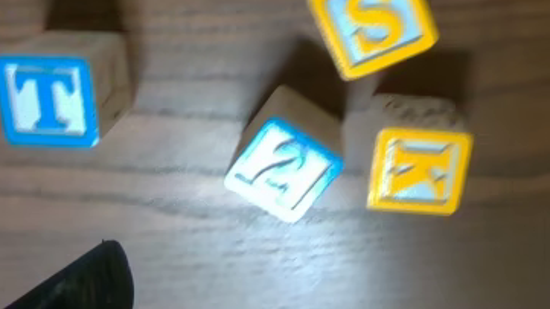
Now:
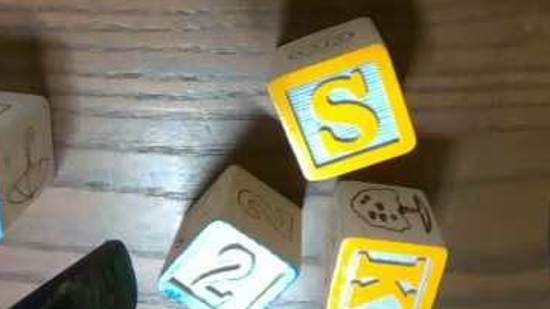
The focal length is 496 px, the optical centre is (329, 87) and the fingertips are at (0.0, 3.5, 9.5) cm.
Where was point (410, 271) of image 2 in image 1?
[440, 157]
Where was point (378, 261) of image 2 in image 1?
[412, 148]
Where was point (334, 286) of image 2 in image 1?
[374, 175]
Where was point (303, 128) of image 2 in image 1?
[341, 31]
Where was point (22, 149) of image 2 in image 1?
[108, 74]
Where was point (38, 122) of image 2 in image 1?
[119, 55]
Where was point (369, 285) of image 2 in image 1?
[405, 172]
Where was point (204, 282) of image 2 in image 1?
[264, 176]
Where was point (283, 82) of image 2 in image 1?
out of view
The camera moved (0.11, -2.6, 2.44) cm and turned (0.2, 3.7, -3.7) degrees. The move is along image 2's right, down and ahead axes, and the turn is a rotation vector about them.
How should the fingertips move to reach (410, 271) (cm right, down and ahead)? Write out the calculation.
Match in image 1: (440, 157)
Lens distortion: small
Corrected for the turn = (440, 157) rotated by (-0.2, -3.7, 3.7) degrees = (402, 164)
Shift in y = 164 - 271 = -107 px
Pixels from centre = 164 - 87 = 77 px
Depth = (focal length * move down - pixels from centre * move ahead) / shift = (496 * (-2.6) - 77 * 2.44) / (-107) = (-1289.6 - 187.88) / (-107) = -1477.48 / (-107) = 13.8 cm
Right of the camera = (x - centre x) * depth / focal length = (410 - 329) * 13.8 / 496 = 2.3 cm
Down from the camera = (y - centre y) * depth / focal length = (271 - 87) * 13.8 / 496 = 5.1 cm
From the fingertips = (right, down, depth) - fingertips = (2.3, 5.1, 13.8) - (0.0, 3.5, 9.5) = (2.3, 1.6, 4.3) cm
If I closed now, would that point be between the fingertips? no
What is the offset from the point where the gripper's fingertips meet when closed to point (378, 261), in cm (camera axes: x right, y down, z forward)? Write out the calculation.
Match in image 1: (412, 148)
Lens distortion: small
Corrected for the turn = (412, 148) rotated by (-0.2, -3.7, 3.7) degrees = (375, 153)
Shift in y = 153 - 261 = -108 px
Pixels from centre = 153 - 87 = 66 px
Depth = (focal length * move down - pixels from centre * move ahead) / shift = (496 * (-2.6) - 66 * 2.44) / (-108) = (-1289.6 - 161.04) / (-108) = -1450.64 / (-108) = 13.4 cm
Right of the camera = (x - centre x) * depth / focal length = (378 - 329) * 13.4 / 496 = 1.3 cm
Down from the camera = (y - centre y) * depth / focal length = (261 - 87) * 13.4 / 496 = 4.7 cm
From the fingertips = (right, down, depth) - fingertips = (1.3, 4.7, 13.4) - (0.0, 3.5, 9.5) = (1.3, 1.2, 3.9) cm
If I closed now, would that point be between the fingertips? no
